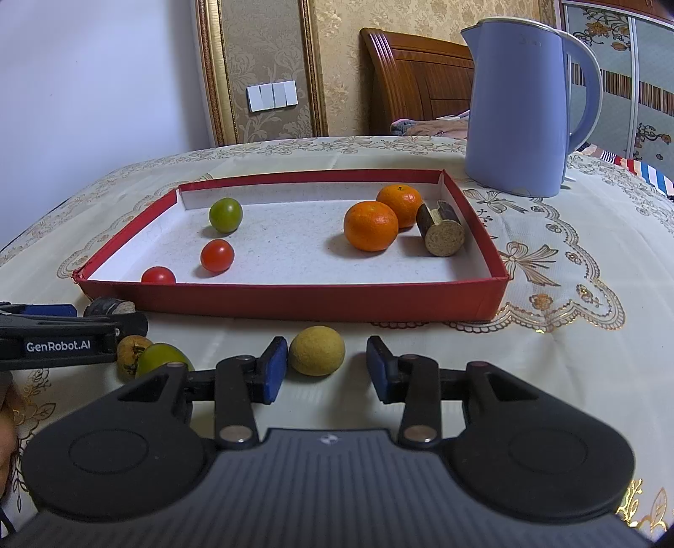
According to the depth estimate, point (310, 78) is 964 millimetres from the camera.
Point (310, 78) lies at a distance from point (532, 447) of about 1163 millimetres.
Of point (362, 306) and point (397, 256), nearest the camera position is point (362, 306).
